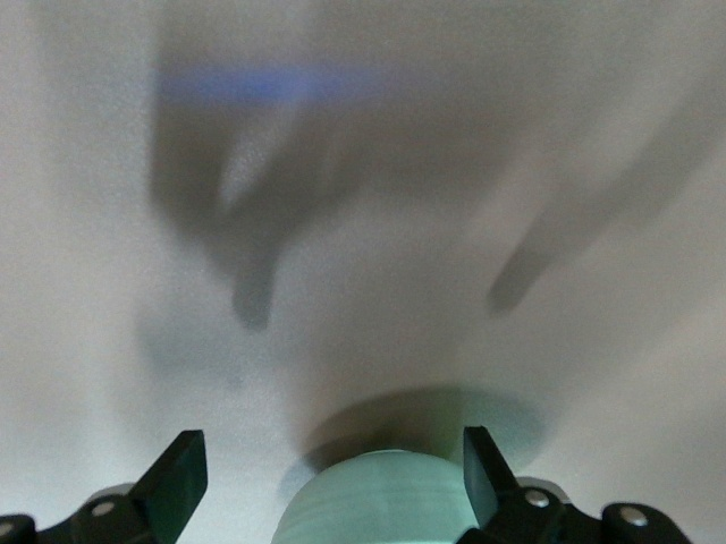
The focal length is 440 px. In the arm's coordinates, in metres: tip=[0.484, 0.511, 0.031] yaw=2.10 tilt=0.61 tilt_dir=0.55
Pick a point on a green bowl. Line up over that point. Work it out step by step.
Green bowl: at (381, 499)
Where the gripper would land: (338, 366)
Error right in the picture ≈ 0.018 m
Error up in the picture ≈ -0.045 m
Picture right, in the arm's axes = (cos(yaw), sin(yaw)) = (cos(2.10), sin(2.10)) = (-0.505, 0.863)
Picture up, in the arm's axes = (-sin(yaw), cos(yaw)) = (-0.863, -0.505)
Move = error right · picture right + error up · picture up = 0.018 · (-0.505, 0.863) + (-0.045) · (-0.863, -0.505) = (0.030, 0.038) m
Goal = tip + move = (0.484, 0.511) + (0.030, 0.038) = (0.514, 0.549) m
Length of the move = √(0.030² + 0.038²) = 0.048 m
Lined up already (within 0.02 m)? 0.048 ≥ 0.02, so no
